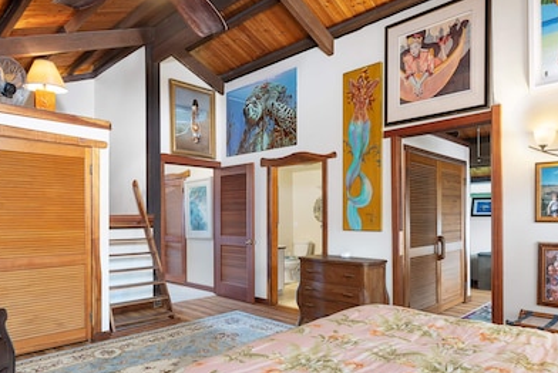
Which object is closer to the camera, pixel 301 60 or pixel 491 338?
pixel 491 338

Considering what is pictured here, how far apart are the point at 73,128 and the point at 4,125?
0.56 meters

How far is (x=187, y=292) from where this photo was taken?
6.43m

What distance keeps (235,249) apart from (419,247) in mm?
2816

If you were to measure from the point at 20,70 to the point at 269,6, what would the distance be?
272cm

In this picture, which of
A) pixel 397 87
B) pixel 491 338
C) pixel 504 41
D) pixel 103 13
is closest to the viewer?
pixel 491 338

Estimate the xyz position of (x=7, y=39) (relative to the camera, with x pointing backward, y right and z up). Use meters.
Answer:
(-4.42, -2.91, 1.57)

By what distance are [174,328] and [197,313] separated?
2.53 ft

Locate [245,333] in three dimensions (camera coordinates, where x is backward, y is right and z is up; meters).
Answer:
(-3.98, -0.35, -1.59)

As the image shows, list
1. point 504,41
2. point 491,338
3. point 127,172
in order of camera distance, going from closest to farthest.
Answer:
1. point 491,338
2. point 504,41
3. point 127,172

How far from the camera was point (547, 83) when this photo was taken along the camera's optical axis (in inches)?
114

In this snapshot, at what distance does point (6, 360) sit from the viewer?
2.51 meters

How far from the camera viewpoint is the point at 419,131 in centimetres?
388

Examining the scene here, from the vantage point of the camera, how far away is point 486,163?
6.85 m

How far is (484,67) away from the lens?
3.35m

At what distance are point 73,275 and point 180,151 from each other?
2.60m

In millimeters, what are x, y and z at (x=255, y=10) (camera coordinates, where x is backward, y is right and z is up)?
(-4701, -261, 2049)

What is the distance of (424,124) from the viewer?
3.79 metres

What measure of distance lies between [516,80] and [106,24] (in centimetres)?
478

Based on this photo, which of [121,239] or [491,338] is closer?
[491,338]

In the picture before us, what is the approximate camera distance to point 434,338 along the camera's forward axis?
5.44ft

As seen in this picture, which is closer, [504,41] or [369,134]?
[504,41]

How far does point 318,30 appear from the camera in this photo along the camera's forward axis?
453 cm
